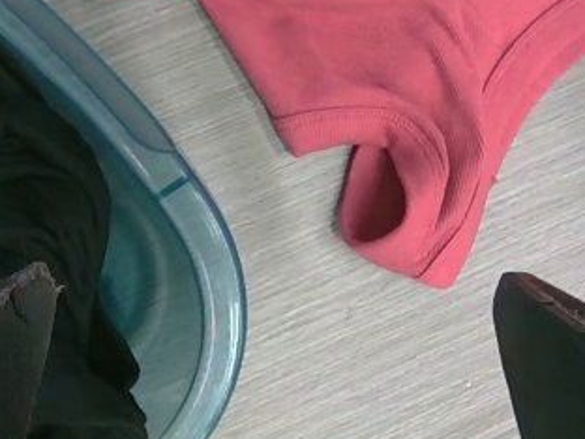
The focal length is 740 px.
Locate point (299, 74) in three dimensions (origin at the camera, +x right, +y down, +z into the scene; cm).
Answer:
(0.3, -6.4, 32.3)

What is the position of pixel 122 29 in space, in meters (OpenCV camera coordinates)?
(-0.075, -0.085, 0.324)

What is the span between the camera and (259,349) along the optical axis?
35.1 cm

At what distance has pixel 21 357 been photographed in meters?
0.130

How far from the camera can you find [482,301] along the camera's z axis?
36.7 cm

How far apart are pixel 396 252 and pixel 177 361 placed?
105mm

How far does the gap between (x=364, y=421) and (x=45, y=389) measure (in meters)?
0.180

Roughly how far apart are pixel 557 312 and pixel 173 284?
0.206 m

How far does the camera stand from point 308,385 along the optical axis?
357 mm

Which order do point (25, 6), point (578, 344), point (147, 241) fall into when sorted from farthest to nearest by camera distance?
point (147, 241), point (25, 6), point (578, 344)

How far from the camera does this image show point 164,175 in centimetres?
25.3

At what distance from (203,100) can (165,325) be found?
10.2 cm

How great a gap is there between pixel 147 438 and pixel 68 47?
134 millimetres

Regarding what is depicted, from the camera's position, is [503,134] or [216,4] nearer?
[216,4]

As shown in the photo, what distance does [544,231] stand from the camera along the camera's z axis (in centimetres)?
36.8

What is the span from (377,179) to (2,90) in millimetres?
164

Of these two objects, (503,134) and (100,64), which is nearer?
(100,64)

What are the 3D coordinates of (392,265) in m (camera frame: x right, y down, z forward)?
(0.045, 0.020, 0.332)

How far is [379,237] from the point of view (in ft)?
1.078

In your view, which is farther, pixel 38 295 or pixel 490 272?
pixel 490 272

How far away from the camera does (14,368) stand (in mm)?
125

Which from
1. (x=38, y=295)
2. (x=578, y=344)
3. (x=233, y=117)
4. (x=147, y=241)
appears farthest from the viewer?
(x=233, y=117)

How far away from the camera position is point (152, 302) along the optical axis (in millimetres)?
316
